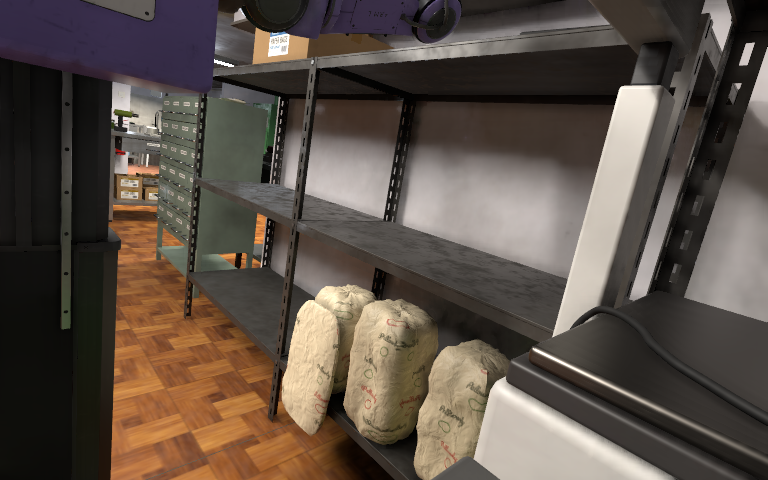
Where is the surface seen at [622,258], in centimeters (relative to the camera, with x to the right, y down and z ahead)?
(28.3, 2.2, 47.3)

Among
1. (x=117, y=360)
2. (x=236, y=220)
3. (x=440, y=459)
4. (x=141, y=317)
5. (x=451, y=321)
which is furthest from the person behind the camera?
(x=236, y=220)

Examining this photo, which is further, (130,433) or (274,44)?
(274,44)

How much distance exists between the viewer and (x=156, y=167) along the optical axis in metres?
8.89

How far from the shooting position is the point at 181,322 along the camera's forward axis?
213.1cm

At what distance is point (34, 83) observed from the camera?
51.5cm

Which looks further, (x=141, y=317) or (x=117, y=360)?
(x=141, y=317)

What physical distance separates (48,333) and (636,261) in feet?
2.98

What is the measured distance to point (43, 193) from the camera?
0.55m

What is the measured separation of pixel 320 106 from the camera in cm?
208.6

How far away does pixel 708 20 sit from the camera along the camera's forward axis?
564 mm

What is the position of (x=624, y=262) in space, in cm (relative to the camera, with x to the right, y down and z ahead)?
(29.2, 2.7, 48.3)

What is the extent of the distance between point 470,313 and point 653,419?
48.48 inches

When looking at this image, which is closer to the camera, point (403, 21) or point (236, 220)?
point (403, 21)

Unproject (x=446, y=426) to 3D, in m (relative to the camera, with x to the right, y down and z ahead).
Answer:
(0.144, 0.429, 0.915)

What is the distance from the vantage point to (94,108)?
0.56 meters

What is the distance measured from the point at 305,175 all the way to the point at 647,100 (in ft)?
3.56

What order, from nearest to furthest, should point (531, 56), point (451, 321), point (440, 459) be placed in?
1. point (531, 56)
2. point (440, 459)
3. point (451, 321)

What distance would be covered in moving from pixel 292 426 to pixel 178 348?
76.2cm

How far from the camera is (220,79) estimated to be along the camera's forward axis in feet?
6.58

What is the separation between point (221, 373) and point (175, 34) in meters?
1.61

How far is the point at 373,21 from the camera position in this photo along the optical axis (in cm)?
63.7

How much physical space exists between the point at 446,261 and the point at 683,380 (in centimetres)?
85.6
